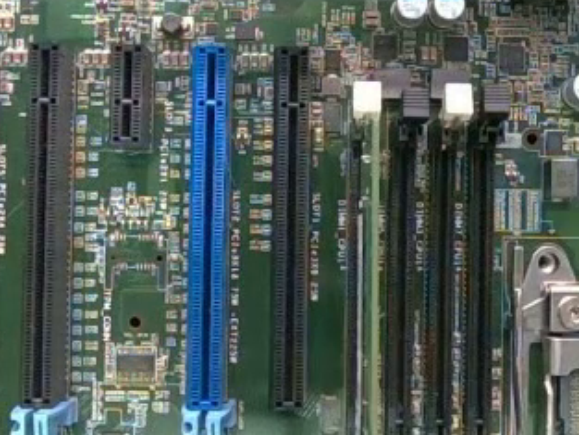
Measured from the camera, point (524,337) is 0.186 m away.
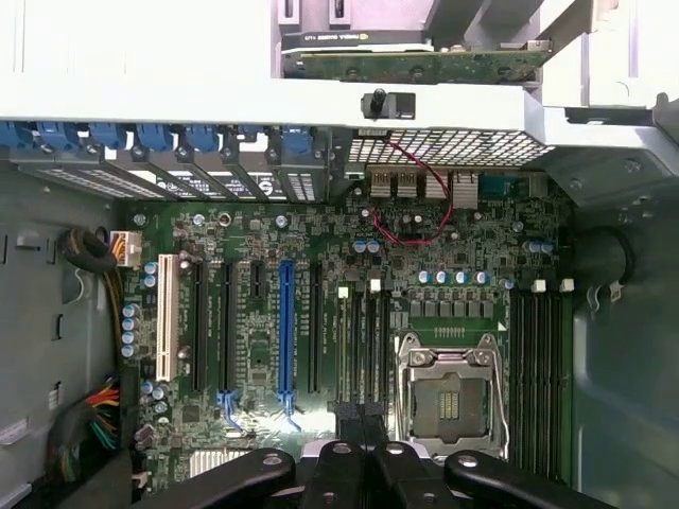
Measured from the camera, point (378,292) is 0.293 m away.
